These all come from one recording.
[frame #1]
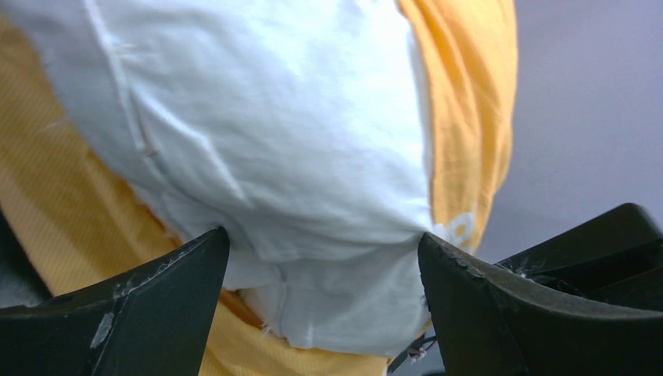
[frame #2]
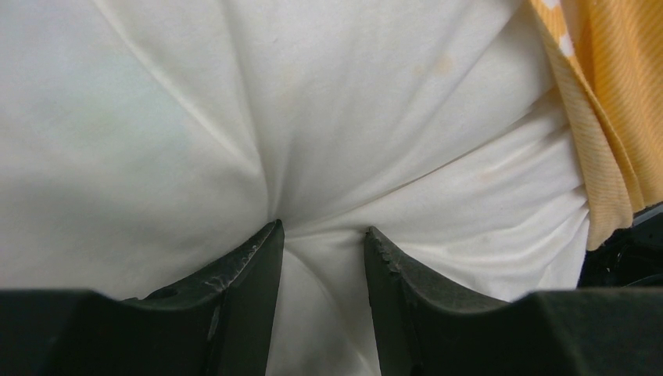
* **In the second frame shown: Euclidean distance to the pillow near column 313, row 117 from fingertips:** 5.4 cm
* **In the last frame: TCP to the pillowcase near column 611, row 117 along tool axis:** 3.1 cm
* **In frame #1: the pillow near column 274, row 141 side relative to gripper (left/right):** Left
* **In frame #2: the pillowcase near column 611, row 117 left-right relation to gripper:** Right
